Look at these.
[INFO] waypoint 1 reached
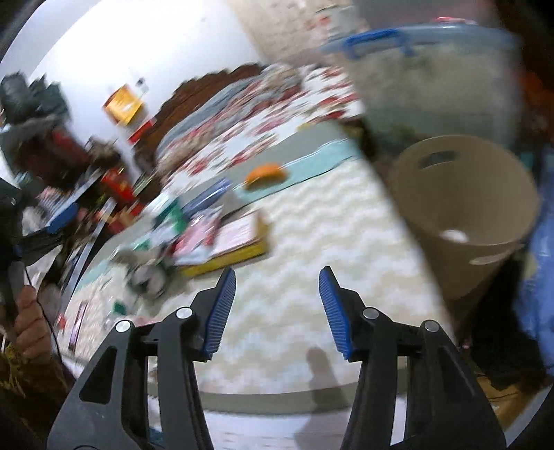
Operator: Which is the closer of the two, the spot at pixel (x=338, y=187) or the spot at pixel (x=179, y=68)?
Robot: the spot at pixel (x=338, y=187)
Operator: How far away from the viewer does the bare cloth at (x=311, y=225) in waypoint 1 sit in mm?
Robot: 243 millimetres
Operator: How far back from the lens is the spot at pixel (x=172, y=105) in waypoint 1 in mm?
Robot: 1889 millimetres
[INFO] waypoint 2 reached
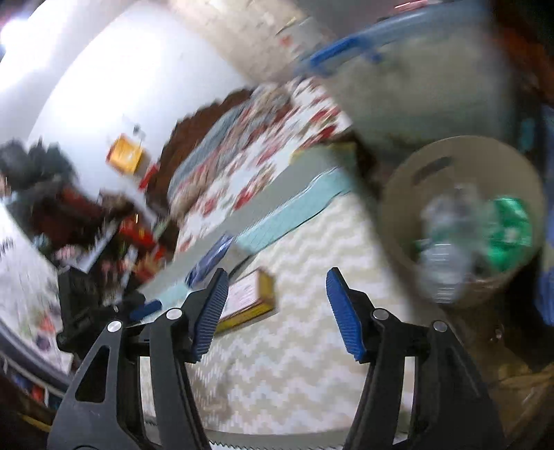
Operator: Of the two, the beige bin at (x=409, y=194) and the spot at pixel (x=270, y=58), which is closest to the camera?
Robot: the beige bin at (x=409, y=194)
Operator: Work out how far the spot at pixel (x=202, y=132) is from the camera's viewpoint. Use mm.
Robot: 2149 millimetres
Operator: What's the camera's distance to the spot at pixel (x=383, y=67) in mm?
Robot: 237 millimetres
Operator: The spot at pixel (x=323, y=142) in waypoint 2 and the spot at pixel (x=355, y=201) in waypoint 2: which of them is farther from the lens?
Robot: the spot at pixel (x=323, y=142) in waypoint 2
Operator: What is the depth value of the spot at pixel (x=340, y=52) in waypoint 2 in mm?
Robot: 248 millimetres
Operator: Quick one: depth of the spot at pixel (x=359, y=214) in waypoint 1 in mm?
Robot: 217 millimetres
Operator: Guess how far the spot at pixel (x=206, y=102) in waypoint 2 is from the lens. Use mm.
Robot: 2086 millimetres
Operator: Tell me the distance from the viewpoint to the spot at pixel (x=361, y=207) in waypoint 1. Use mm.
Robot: 220 millimetres
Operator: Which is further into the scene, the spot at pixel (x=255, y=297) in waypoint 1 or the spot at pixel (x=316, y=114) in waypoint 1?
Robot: the spot at pixel (x=316, y=114) in waypoint 1
